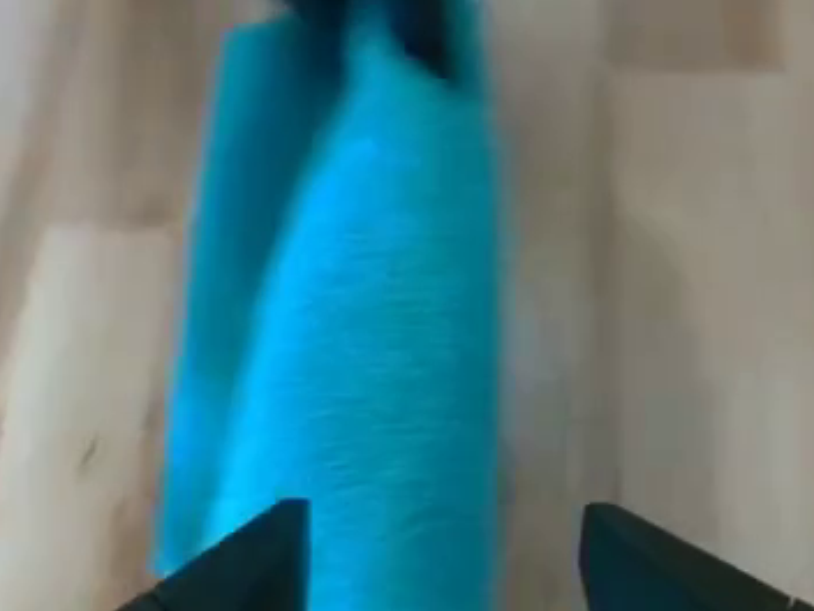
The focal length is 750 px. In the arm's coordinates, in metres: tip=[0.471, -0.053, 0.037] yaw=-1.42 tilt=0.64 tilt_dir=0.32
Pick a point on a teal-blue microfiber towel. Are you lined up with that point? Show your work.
Teal-blue microfiber towel: pixel (336, 378)
Spot straight below the gripper: (465, 551)
Offset right in the picture: about -0.022 m
Offset up in the picture: about 0.030 m
Picture right, in the arm's axes = (cos(yaw), sin(yaw)) = (cos(-1.42), sin(-1.42)) = (0.150, -0.989)
Picture up, in the arm's axes = (-sin(yaw), cos(yaw)) = (0.989, 0.150)
Move = offset right * picture right + offset up * picture up = -0.022 * (0.150, -0.989) + 0.030 * (0.989, 0.150) = (0.026, 0.026) m
Goal = tip + move = (0.471, -0.053) + (0.026, 0.026) = (0.497, -0.027) m
Length of the move = sqrt(0.026^2 + 0.026^2) = 0.037 m
Lined up (within 0.02 m)? 0.037 >= 0.02, so no
